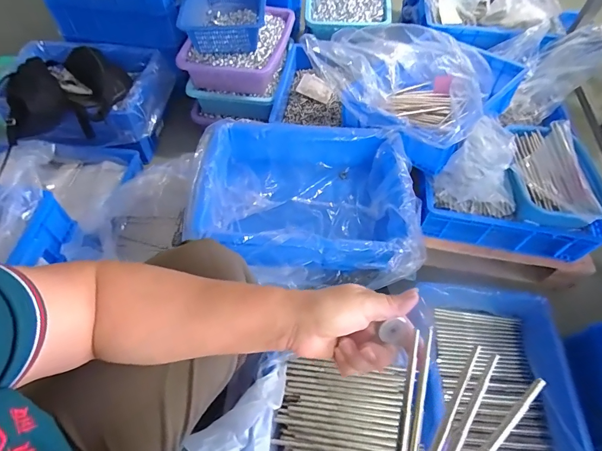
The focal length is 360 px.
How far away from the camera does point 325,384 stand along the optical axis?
645 millimetres

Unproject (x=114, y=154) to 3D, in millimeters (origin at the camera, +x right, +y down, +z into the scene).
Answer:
(-555, -210, 1066)

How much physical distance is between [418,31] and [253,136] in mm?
564

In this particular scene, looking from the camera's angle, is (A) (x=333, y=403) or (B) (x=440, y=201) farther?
(B) (x=440, y=201)

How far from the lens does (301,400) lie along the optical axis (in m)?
0.630

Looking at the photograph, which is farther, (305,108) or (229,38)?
(305,108)

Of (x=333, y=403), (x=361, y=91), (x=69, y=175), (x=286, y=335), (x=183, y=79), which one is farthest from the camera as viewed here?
(x=183, y=79)

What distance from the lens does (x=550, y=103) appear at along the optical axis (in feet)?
3.455

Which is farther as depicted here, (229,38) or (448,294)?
(229,38)

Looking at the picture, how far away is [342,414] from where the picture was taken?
2.007 feet

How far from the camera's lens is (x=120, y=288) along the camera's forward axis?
32.3 cm

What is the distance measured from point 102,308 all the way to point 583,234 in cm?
97.1

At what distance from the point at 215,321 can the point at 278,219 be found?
473 mm

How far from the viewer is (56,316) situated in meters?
0.281

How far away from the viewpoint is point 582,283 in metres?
1.118

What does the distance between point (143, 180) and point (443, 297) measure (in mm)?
794

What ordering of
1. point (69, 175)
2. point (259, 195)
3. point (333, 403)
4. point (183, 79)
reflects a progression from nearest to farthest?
point (333, 403) → point (259, 195) → point (69, 175) → point (183, 79)

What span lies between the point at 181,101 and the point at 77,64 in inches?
12.14

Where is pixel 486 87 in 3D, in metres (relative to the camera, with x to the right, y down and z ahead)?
(0.506, -0.376, 0.977)

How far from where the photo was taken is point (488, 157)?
0.790 meters

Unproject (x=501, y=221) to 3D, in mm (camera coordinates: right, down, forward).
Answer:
(462, -9, 825)

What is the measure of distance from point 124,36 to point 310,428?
123.1cm

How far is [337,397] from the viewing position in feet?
2.057
